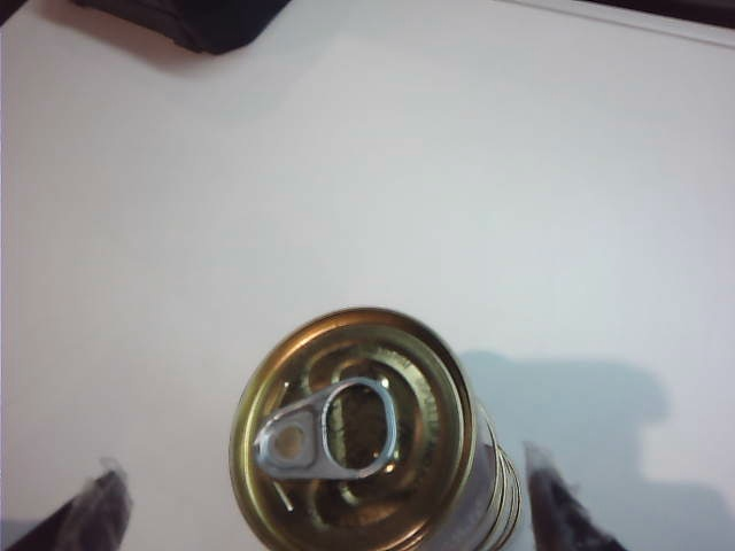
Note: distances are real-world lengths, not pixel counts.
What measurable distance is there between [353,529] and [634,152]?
29.2cm

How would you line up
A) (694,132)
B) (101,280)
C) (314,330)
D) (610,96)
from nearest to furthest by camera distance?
(314,330) < (694,132) < (610,96) < (101,280)

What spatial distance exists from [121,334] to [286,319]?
0.444ft

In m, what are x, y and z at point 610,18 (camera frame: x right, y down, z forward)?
(0.163, -0.176, 0.363)

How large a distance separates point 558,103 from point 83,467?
39.4cm

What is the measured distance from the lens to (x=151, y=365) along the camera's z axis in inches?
14.30

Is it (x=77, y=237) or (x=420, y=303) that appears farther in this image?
(x=77, y=237)

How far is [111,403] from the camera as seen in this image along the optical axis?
0.36m

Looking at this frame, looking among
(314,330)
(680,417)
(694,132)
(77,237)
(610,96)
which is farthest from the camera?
(77,237)

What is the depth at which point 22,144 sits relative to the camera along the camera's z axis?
0.55 meters

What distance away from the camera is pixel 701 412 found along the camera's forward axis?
9.63 inches

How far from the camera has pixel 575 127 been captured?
334 mm

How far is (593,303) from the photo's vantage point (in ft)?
0.93

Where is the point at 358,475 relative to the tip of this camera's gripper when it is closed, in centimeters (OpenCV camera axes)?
(0.6, 0.3, 0.8)

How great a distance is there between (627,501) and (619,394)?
0.160ft

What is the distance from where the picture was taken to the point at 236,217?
0.40m

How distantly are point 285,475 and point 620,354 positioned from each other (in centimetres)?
21.3

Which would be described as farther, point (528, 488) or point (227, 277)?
point (227, 277)

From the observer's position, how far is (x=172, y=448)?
32.9 centimetres

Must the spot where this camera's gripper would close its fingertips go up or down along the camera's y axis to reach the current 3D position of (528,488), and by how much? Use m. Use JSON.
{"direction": "down", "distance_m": 0.067}

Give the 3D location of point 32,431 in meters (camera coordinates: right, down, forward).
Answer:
(-0.243, 0.112, 0.373)

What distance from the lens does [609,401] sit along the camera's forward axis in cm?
25.9

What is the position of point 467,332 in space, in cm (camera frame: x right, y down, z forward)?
(5.4, 3.3, 29.8)

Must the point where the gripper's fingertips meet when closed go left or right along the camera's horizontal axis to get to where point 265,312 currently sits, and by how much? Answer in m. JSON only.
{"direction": "left", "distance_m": 0.064}

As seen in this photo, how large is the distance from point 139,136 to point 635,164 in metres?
0.41

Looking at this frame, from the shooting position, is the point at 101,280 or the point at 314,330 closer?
the point at 314,330

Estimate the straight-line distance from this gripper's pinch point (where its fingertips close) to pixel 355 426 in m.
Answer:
0.01
